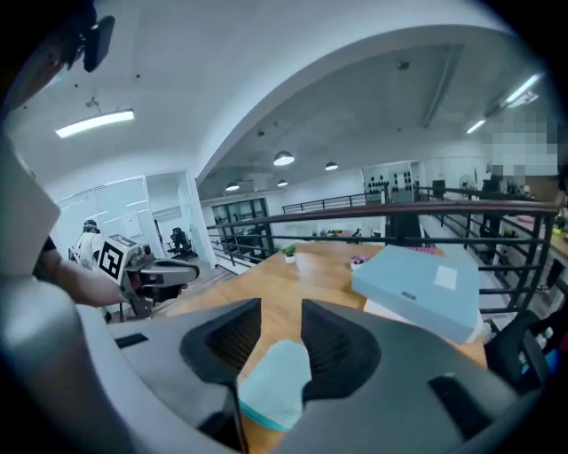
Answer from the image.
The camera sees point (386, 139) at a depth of 3.60 m.
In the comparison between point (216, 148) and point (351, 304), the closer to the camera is point (351, 304).
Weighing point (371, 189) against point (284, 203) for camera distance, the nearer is point (371, 189).
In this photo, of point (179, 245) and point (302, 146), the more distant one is point (302, 146).
